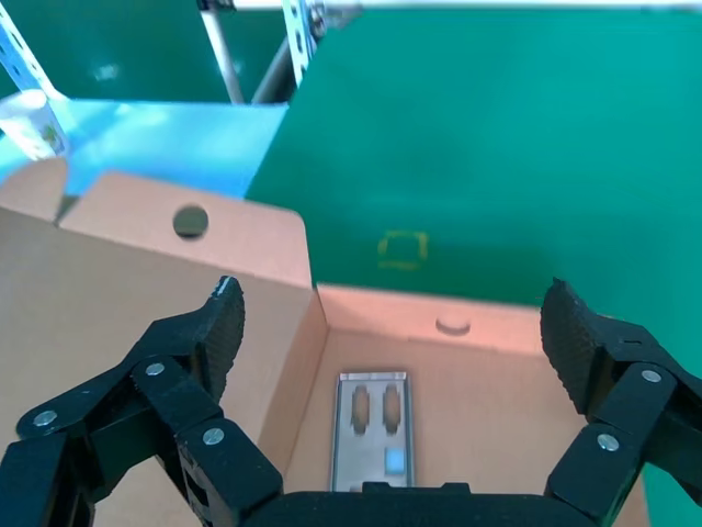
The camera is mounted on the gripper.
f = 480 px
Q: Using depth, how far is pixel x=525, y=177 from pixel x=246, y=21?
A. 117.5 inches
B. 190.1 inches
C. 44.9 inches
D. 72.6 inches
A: C.
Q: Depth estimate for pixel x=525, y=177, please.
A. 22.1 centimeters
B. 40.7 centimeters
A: B.
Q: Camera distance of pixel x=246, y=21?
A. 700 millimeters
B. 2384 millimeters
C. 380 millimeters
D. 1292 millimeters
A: D.
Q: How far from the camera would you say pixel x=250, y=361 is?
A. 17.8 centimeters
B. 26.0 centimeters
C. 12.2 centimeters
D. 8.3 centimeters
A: B.
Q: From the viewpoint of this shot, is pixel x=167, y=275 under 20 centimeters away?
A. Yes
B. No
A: B.
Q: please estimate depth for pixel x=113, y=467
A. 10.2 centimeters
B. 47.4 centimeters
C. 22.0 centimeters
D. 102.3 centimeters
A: A.
